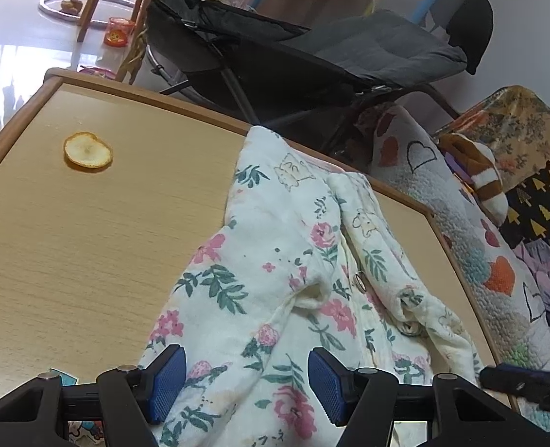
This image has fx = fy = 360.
the peel near (88, 151) camera range (centimetres): 22.6
the table near (36, 247) camera range (centimetres): 16.0
pixel (246, 48) camera range (centimetres): 68.3
pixel (174, 312) camera range (centimetres): 16.7
pixel (213, 307) camera range (centimetres): 17.4
pixel (26, 223) camera range (centimetres): 16.6
deeper object, pixel (444, 412) vs the garment near (283, 271): garment near (283, 271)
pixel (177, 236) distance from viewpoint (centimetres): 21.7
